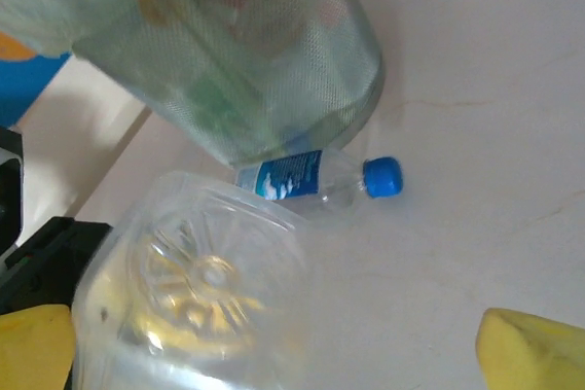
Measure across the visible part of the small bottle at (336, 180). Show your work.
Real size ≈ 11.5 cm
Opposite edges: (261, 196), (400, 167)
Size in the image = √((400 − 261)² + (196 − 167)²) = 142 px
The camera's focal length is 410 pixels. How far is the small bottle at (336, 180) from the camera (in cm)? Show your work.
Distance from the camera = focal length × real size ÷ size in the image = 410 × 11.5 ÷ 142 = 33.2 cm
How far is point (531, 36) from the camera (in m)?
0.34
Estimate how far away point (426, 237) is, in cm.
30.3
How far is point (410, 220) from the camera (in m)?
0.32
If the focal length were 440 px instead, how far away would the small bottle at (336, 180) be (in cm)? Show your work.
Distance from the camera = focal length × real size ÷ size in the image = 440 × 11.5 ÷ 142 = 35.6 cm
